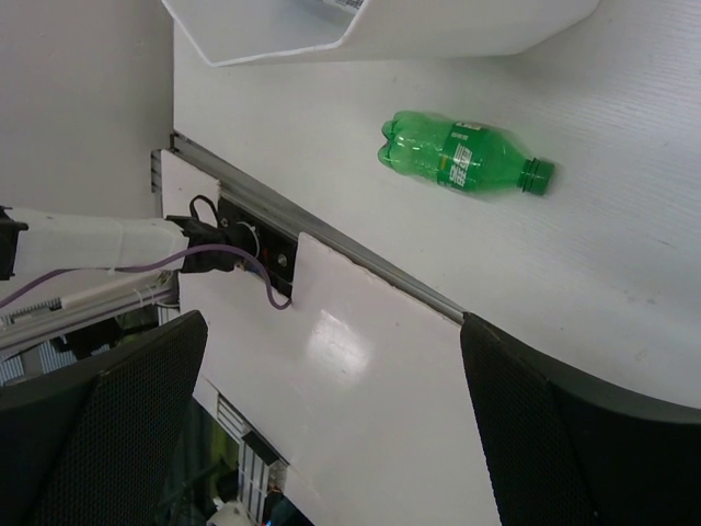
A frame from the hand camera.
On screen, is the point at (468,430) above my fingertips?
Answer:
no
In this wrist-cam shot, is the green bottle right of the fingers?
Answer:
yes
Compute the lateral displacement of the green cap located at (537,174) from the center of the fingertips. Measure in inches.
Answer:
6.6 right
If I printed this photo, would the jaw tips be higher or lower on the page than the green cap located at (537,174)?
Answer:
lower
